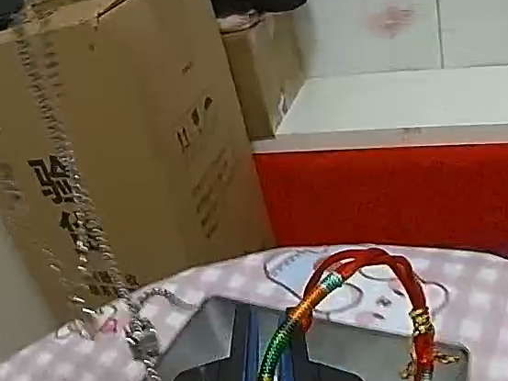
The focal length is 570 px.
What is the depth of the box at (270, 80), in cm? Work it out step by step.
Real size ≈ 24.4 cm
Opposite edges: (255, 16), (280, 121)
Apparent size = √((280 − 255)² + (121 − 16)²) = 108 px
Depth = focal length × real size ÷ apparent size = 570 × 24.4 ÷ 108 = 128.8 cm
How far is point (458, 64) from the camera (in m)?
1.353
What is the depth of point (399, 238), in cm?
124.6
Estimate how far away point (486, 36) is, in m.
1.288
